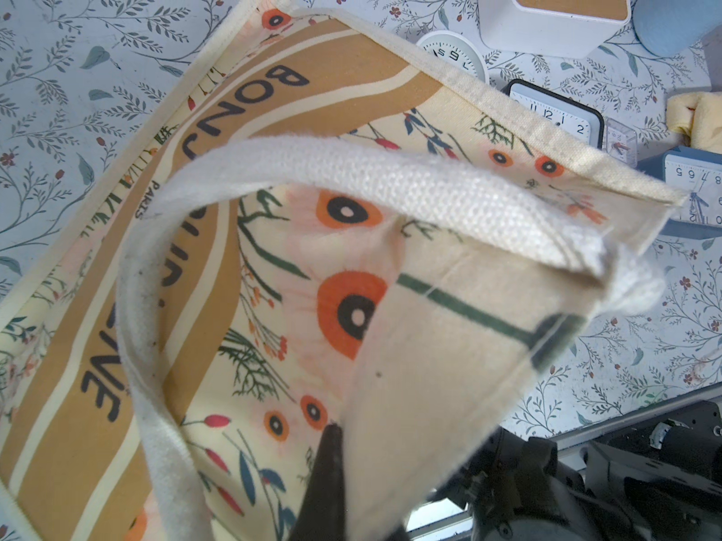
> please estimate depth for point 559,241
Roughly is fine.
0.06 m
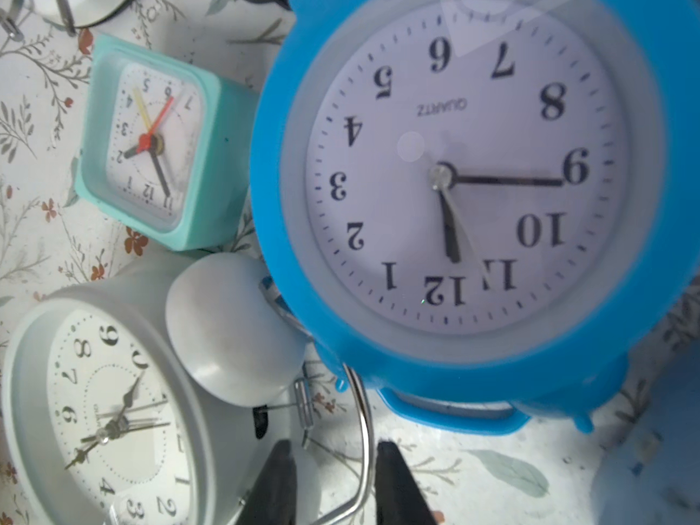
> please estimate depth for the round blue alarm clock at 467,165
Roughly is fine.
0.09 m
